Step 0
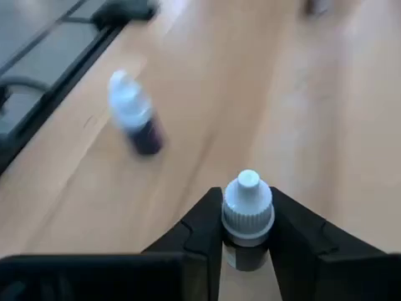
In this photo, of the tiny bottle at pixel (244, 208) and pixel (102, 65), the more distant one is pixel (102, 65).
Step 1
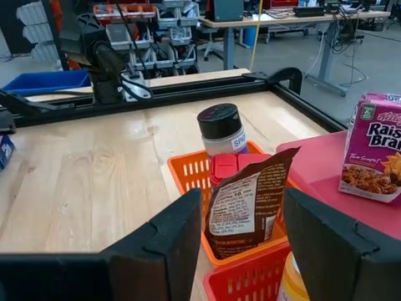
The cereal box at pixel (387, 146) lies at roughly 11.0in from the camera.
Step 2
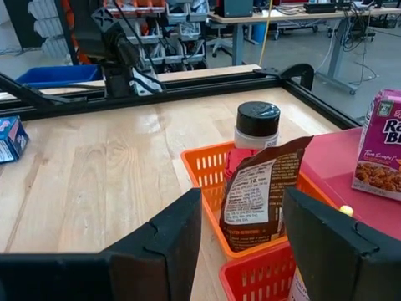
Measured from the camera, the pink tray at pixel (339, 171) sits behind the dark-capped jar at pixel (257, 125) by 3.6in.
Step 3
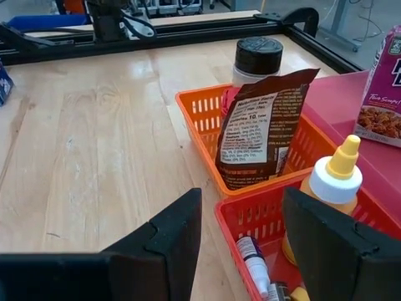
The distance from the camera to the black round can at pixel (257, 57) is 9.5in.
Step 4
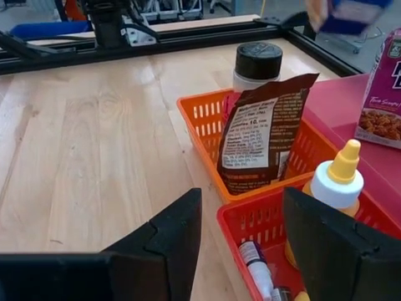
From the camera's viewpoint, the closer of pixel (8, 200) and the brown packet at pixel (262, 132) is the brown packet at pixel (262, 132).
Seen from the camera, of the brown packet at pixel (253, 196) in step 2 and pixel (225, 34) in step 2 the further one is pixel (225, 34) in step 2.
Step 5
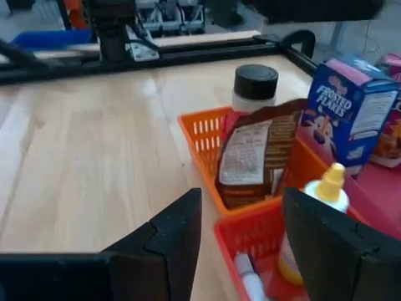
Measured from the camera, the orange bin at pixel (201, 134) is 13.2in away.
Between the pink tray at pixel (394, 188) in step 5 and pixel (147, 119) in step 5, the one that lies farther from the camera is pixel (147, 119) in step 5.
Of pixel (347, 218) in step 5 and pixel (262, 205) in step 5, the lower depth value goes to pixel (347, 218) in step 5.
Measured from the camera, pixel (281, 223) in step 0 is 3.1in away.
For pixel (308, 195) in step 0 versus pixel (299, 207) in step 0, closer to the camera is pixel (299, 207) in step 0.
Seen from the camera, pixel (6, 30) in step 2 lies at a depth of 168.5in.
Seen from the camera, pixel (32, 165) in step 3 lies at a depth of 12.0in.
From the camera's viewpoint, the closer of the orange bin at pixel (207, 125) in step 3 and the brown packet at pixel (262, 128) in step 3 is the brown packet.
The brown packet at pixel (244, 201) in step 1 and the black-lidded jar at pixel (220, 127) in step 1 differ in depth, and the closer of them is the brown packet.
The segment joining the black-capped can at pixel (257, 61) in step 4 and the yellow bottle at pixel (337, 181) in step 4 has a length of 5.5in.
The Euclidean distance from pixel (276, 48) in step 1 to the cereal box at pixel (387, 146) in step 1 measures 166.3in.
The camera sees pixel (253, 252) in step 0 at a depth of 3.4in.
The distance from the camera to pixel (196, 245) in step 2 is 3.6in.
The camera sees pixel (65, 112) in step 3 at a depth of 14.9in.
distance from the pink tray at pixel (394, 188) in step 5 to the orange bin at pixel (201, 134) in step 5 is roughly 9.1in
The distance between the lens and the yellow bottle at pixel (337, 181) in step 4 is 5.8in.
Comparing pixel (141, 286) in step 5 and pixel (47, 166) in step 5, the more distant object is pixel (47, 166) in step 5.
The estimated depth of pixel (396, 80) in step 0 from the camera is 6.2in.
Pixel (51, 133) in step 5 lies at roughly 15.6in from the camera.
